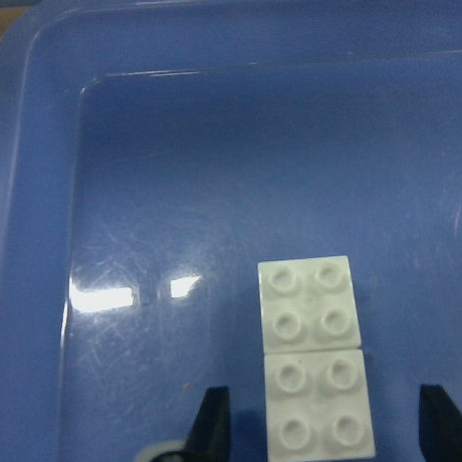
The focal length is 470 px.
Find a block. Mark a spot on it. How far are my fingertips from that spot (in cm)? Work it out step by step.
Where the fingertips would meet: at (323, 409), depth ≈ 16.0 cm
Block: at (319, 421), depth ≈ 14.2 cm
Forward = object depth − fingertip depth = 14.2 − 16.0 = -1.8 cm
Right of the fingertips ≈ -0.3 cm
Down from the fingertips ≈ -0.3 cm
Distance = √(forward² + right² + down²) = √((-1.8)² + (-0.3)² + (-0.3)²) = 1.8 cm
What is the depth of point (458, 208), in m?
0.198
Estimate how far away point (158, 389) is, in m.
0.163
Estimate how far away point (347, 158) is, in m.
0.207
